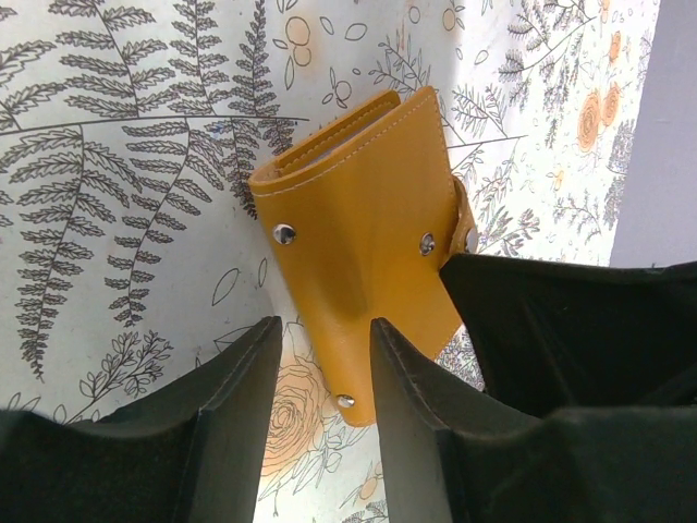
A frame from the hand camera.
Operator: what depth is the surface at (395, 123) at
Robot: 15 cm
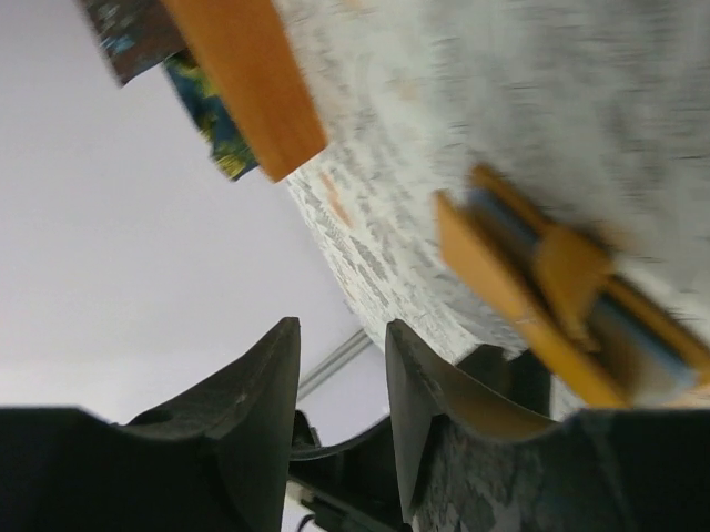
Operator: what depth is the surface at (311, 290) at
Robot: 84 cm
